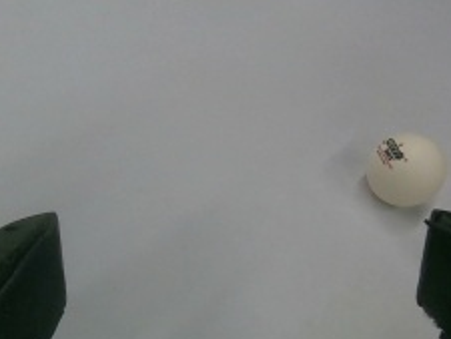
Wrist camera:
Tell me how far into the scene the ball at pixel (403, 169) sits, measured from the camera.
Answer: about 22 centimetres
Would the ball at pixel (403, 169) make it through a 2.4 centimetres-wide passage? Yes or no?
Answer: no
